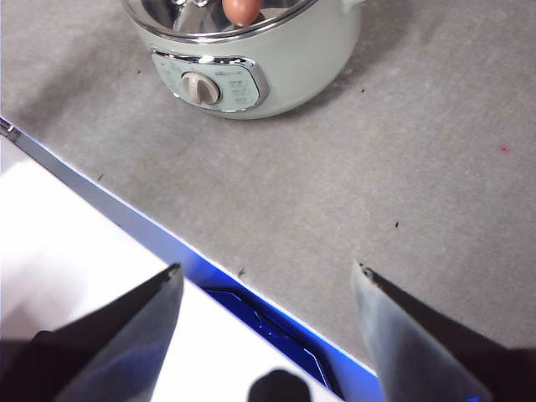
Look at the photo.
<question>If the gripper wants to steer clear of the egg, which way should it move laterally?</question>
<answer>Right</answer>
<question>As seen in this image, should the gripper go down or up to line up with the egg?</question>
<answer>Up</answer>
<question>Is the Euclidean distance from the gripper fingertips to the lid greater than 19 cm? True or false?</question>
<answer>True</answer>
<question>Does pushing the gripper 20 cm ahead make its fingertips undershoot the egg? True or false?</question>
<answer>True</answer>
